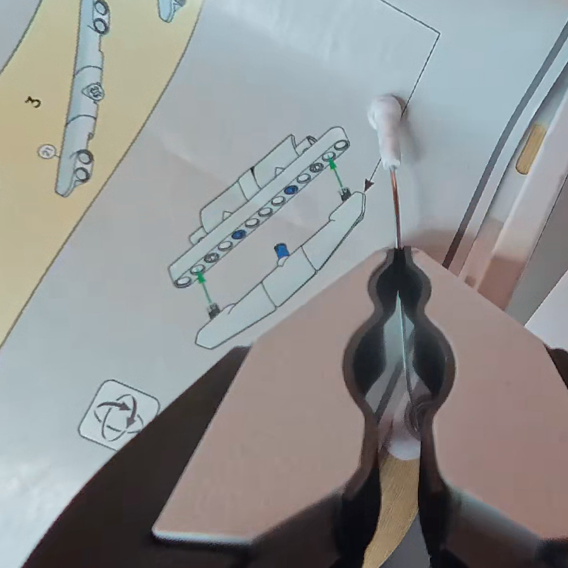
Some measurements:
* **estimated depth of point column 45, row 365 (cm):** 15.8
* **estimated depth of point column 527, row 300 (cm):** 34.2
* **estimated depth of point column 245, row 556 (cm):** 6.4
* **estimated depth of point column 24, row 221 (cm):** 16.4
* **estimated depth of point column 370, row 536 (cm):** 7.6
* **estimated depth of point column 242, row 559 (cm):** 6.4
